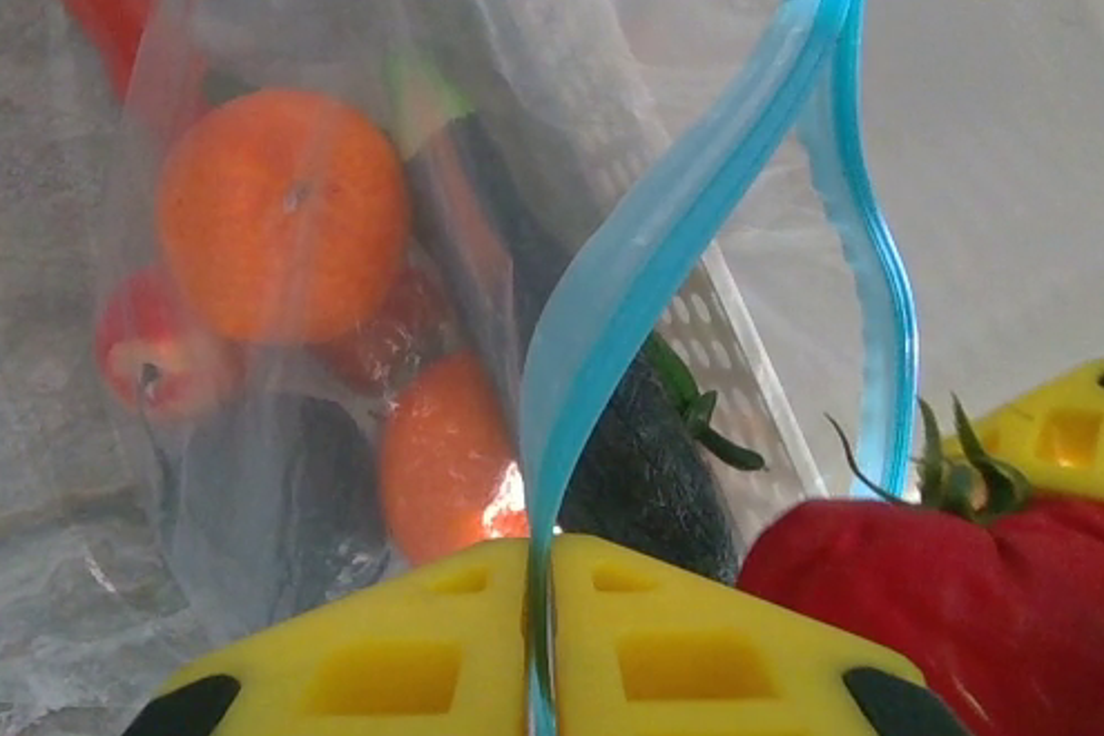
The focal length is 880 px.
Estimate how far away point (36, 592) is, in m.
0.25
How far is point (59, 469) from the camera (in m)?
0.25
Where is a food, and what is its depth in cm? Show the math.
Location: (284, 217)
Edges: (284, 90), (284, 342)
Span in pixels = 342 − 90 = 252 px
Actual span ≈ 6.5 cm
Distance = focal length × actual span ÷ span in pixels = 880 × 6.5 ÷ 252 = 22.7 cm
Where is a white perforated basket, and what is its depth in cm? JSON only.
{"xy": [1042, 97], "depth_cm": 34.4}
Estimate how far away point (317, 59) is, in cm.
28.0
